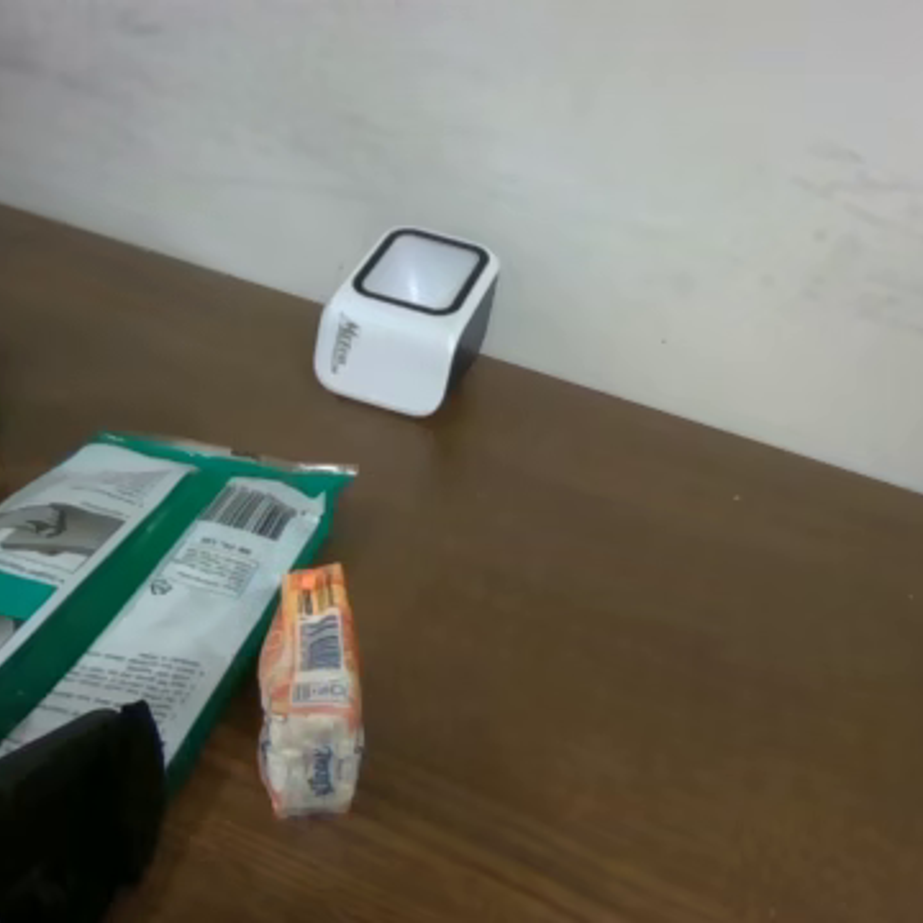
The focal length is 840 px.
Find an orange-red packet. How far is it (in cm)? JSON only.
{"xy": [311, 752], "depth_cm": 26.1}
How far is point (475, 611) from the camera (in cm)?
39.1
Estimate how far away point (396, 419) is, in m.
0.542
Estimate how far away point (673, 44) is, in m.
0.539
